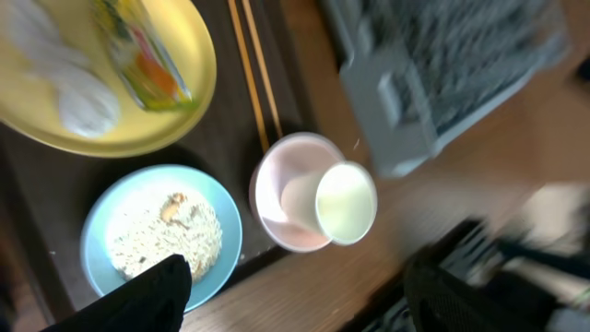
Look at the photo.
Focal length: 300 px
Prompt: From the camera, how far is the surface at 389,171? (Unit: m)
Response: approx. 0.429 m

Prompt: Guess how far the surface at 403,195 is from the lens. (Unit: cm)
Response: approx. 46.3 cm

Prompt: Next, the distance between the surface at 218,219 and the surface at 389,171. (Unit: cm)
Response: approx. 25.6 cm

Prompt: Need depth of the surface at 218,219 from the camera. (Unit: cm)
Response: approx. 28.6 cm

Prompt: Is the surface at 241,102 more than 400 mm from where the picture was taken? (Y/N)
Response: N

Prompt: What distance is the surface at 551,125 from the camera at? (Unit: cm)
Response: approx. 71.5 cm

